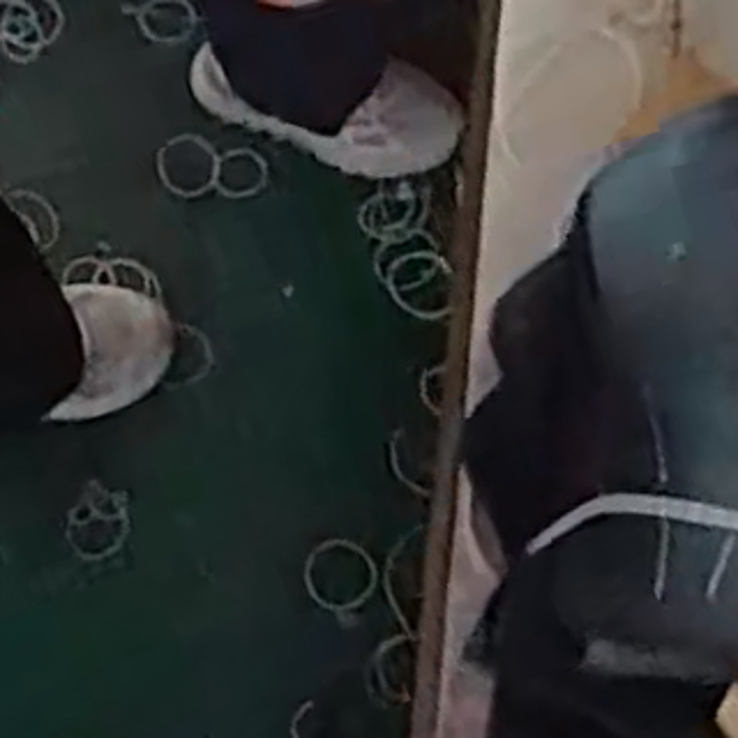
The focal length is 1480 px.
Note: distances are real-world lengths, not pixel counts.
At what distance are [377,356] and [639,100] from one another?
0.768 m

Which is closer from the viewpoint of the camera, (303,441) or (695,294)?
(695,294)

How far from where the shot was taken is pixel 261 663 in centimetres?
123.5

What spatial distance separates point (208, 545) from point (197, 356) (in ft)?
0.546

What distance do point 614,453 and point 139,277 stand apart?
93.0 centimetres

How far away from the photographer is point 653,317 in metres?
0.402

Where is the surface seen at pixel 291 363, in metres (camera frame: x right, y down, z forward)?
(-0.067, -0.005, 1.306)

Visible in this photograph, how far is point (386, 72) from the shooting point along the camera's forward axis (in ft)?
4.236

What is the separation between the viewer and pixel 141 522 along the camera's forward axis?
1282 mm

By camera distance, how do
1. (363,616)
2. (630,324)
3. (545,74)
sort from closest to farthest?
(630,324) < (545,74) < (363,616)

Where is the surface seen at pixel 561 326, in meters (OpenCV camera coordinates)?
(0.057, -0.013, 0.438)

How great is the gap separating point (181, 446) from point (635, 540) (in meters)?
0.940

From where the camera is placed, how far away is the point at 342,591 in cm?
124.2

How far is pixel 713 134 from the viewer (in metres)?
0.420

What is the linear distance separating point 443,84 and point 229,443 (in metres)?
0.362

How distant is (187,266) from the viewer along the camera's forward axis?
52.09 inches

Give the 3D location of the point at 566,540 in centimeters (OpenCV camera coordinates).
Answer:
(5.4, 4.7, 40.0)

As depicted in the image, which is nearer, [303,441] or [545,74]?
[545,74]

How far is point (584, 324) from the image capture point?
41.9 centimetres

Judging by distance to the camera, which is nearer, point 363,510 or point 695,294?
point 695,294

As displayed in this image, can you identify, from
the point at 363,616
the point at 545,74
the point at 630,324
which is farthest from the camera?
the point at 363,616

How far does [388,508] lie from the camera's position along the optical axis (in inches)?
49.33

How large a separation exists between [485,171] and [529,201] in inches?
0.80
